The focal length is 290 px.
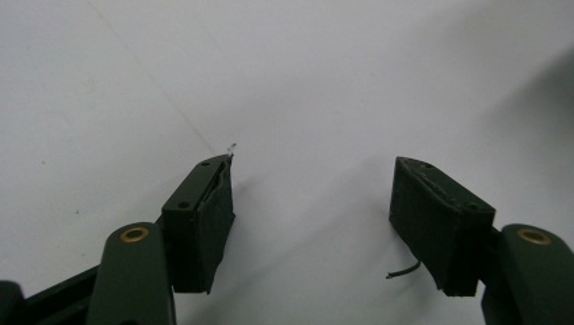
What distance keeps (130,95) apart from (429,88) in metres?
0.14

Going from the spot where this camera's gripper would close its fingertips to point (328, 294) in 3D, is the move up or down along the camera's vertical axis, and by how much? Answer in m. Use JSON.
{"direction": "down", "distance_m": 0.037}

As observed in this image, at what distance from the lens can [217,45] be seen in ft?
0.49

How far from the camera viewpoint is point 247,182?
11.4cm

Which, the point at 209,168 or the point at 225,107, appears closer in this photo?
the point at 209,168

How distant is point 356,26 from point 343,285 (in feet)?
0.44

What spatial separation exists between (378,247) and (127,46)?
15.1 cm

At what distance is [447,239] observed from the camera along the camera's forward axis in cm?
6.8

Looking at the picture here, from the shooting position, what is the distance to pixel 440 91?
139 millimetres

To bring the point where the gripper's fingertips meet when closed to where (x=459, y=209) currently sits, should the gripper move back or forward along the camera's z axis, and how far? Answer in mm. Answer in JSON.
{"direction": "back", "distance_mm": 46}

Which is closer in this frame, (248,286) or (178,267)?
(178,267)

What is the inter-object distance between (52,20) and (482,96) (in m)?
0.23

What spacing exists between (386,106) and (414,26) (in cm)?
6.3

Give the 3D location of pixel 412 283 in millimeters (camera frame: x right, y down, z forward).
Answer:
(42, 41, 98)

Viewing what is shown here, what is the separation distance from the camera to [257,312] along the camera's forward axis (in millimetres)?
92

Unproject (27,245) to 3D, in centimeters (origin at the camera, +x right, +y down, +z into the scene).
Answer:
(-8.8, 2.9, 10.0)

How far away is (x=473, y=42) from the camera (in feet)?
0.51

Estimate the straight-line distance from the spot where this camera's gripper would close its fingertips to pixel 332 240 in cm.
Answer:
2.4

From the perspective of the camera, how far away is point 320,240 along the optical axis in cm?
10.4

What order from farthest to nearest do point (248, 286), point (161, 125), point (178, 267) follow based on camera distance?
point (161, 125), point (248, 286), point (178, 267)

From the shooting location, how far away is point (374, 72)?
14.4 cm

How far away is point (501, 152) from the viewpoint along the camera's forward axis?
0.12 meters

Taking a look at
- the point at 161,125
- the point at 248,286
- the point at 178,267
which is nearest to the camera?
the point at 178,267

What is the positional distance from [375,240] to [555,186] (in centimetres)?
7.9

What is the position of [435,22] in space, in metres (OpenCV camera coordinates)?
(0.084, -0.079, 0.164)

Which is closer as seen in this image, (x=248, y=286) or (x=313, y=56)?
(x=248, y=286)

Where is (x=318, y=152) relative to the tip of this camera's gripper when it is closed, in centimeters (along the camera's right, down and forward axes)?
(0.3, -1.1, 0.9)
